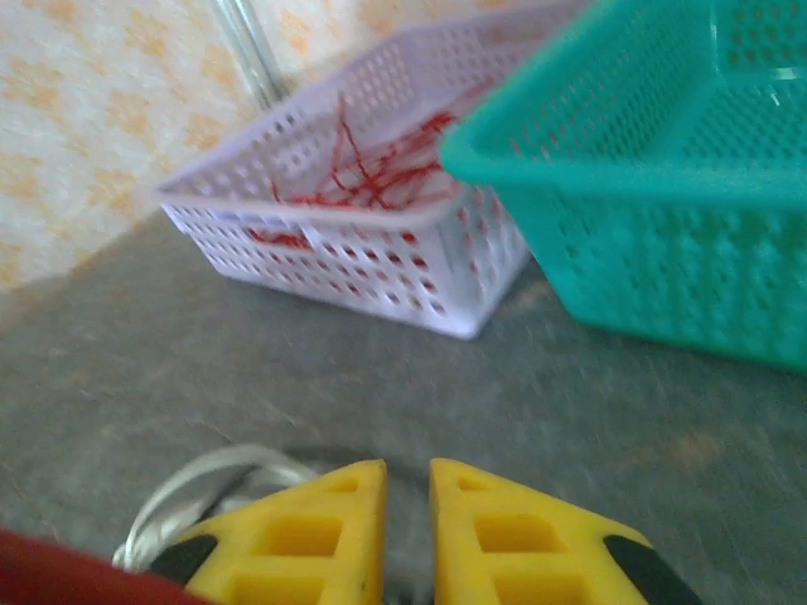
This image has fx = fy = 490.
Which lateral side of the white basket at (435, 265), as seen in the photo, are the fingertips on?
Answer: Left.
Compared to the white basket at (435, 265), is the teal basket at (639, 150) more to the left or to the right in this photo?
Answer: Right.
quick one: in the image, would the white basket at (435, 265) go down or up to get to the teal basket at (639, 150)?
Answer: Up.
